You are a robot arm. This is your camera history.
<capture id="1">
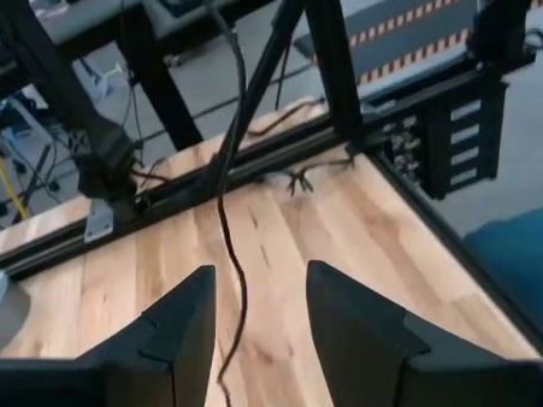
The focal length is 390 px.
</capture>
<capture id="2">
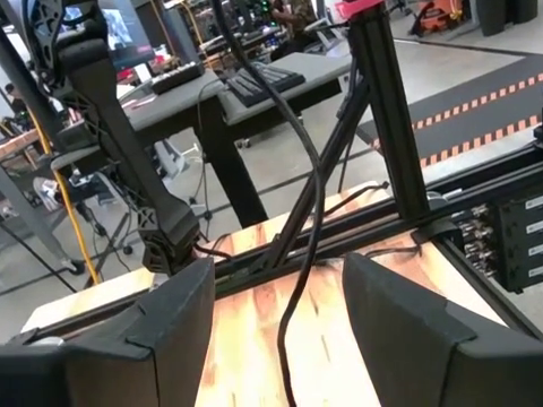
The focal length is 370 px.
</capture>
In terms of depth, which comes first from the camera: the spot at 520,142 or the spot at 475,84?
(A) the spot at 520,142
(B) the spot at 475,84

A

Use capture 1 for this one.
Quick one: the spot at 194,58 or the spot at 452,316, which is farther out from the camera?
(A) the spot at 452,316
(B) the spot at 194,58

B

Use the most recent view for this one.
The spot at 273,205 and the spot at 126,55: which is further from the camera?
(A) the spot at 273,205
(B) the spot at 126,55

A

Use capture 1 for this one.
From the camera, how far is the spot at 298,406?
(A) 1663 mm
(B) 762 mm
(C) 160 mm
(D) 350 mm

D

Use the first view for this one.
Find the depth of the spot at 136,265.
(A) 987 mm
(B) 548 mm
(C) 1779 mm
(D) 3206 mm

B

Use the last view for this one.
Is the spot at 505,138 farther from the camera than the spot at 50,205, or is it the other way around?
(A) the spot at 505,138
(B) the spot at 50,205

B

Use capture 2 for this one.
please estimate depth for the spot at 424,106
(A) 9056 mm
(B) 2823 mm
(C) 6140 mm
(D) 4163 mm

B

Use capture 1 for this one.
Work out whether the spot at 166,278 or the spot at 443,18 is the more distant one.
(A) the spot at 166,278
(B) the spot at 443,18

B

